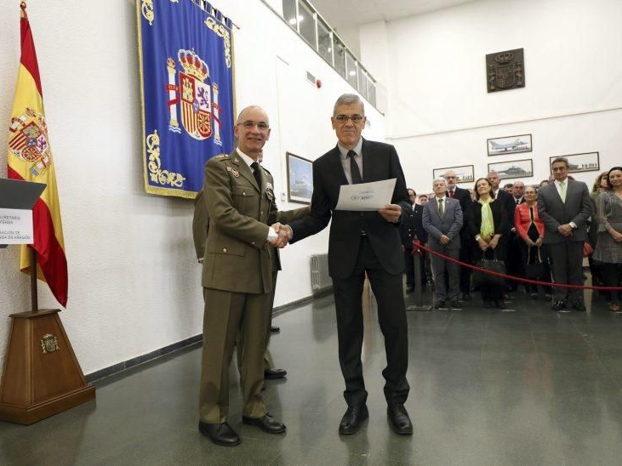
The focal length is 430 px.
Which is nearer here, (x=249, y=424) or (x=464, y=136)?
(x=249, y=424)

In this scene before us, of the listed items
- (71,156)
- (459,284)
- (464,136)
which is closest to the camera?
(71,156)

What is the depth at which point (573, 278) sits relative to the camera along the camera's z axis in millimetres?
4702

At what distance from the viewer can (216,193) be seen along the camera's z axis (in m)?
2.01

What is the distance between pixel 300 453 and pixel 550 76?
11.1 metres

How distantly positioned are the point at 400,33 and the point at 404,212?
11.1m

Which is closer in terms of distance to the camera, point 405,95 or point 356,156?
point 356,156

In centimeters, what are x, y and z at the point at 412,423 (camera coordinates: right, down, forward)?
(50, 94, 211)

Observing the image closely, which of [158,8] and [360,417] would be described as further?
[158,8]

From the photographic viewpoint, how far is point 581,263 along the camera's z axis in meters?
4.70

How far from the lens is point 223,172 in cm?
207

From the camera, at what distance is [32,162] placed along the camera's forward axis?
8.28 ft

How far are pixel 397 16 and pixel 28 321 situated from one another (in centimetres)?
1169

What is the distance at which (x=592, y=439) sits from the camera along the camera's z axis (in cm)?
186

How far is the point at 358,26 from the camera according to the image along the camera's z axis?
11.9m

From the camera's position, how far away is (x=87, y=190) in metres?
3.05

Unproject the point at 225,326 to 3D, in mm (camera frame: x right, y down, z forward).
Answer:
(-404, 443, 2036)

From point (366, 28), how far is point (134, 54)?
977 centimetres

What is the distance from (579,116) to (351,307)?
33.5 feet

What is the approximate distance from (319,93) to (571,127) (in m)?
6.43

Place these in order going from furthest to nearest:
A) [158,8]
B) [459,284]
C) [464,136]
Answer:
[464,136] > [459,284] > [158,8]

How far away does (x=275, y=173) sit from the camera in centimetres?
573

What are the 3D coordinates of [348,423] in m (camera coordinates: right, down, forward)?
(0.18, 0.91, 2.03)
